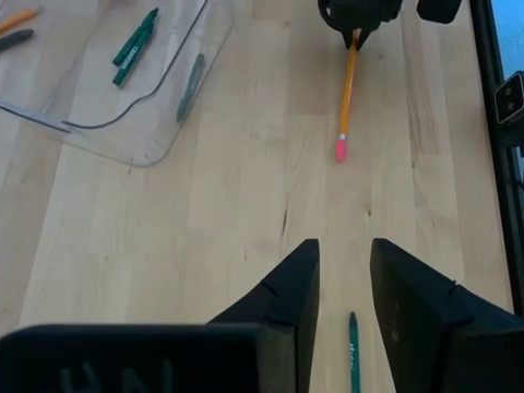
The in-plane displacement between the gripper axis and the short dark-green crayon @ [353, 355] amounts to 3 cm to the right and 19 cm down.
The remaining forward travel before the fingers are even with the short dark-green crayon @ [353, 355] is 16 cm.
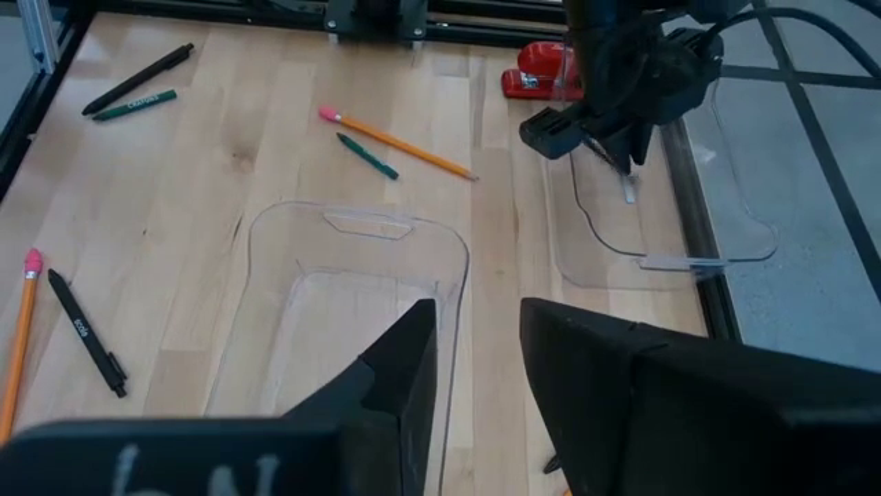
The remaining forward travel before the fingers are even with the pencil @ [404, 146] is 42 cm.
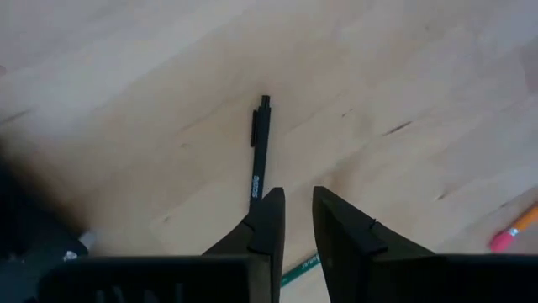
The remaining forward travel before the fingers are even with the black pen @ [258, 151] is 11 cm.
